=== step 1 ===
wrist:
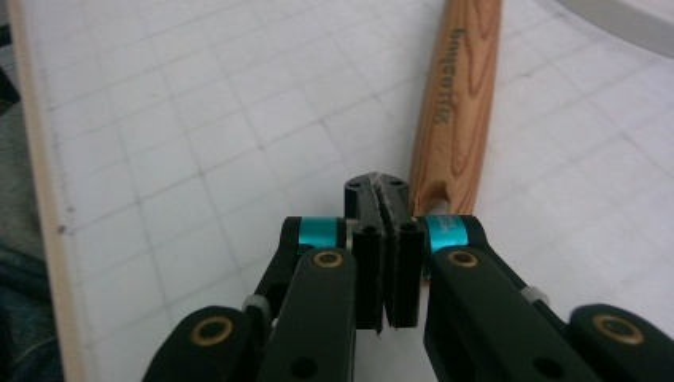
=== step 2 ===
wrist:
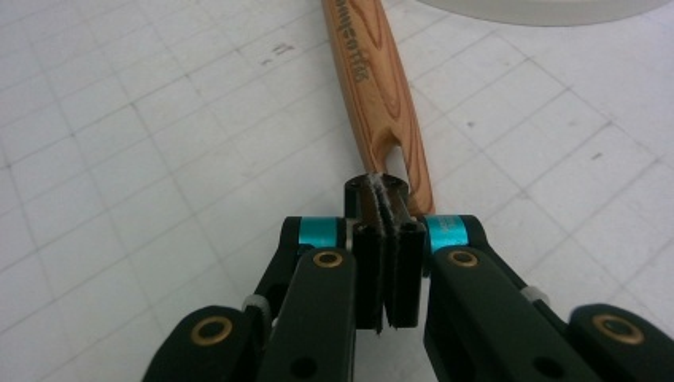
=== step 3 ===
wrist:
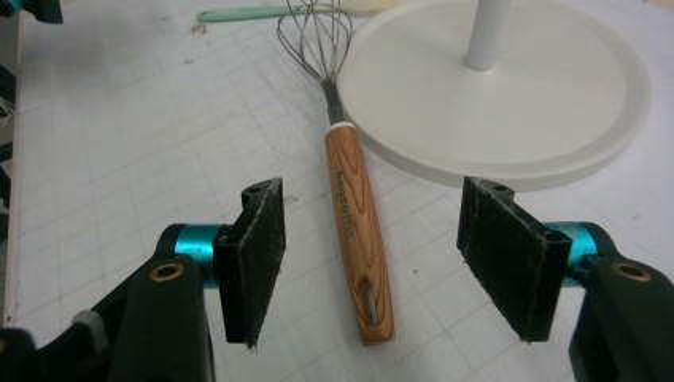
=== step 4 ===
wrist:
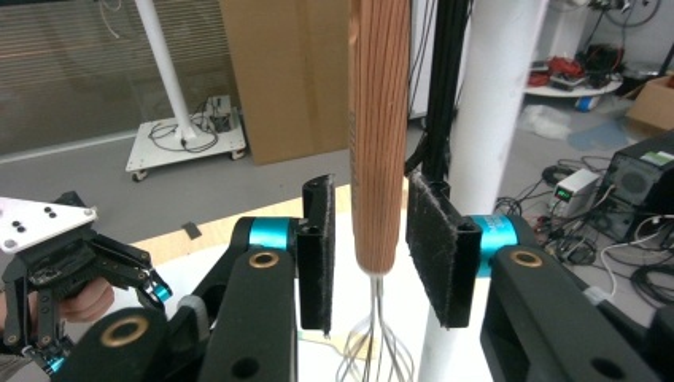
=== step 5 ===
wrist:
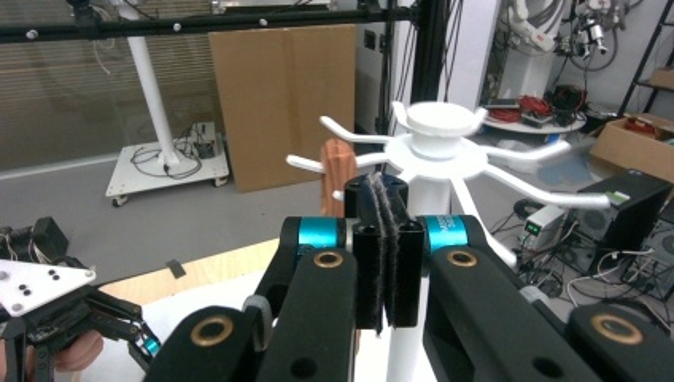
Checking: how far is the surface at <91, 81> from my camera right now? 2.128 m
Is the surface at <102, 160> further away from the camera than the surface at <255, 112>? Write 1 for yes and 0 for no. 1
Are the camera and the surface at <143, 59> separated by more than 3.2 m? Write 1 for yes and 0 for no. 0
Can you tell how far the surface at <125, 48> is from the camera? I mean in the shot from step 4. 2.122 m
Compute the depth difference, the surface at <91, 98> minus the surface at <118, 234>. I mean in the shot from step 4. 0.601 m
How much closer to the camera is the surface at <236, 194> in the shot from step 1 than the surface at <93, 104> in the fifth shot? 2.068 m
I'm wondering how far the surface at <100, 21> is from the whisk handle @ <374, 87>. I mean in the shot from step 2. 0.135 m
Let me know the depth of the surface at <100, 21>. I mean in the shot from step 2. 0.158 m
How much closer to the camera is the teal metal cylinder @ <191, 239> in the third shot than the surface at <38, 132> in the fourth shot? 2.126 m
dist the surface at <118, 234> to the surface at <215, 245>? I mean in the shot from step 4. 1.271 m
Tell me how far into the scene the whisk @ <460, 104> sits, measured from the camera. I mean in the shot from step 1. 0.111 m
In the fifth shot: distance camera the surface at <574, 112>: 2.695 m
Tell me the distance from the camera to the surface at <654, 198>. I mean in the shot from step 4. 1.262 m
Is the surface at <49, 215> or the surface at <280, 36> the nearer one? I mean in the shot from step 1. The surface at <49, 215>
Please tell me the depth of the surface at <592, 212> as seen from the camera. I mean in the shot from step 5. 1.377 m
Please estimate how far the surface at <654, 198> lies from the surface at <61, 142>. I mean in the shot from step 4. 3.182 m
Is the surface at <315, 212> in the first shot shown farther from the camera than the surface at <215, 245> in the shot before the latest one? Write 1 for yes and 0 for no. 0
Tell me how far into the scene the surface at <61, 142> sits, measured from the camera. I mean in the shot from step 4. 2.275 m
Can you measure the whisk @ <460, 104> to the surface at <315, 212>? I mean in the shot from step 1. 0.059 m
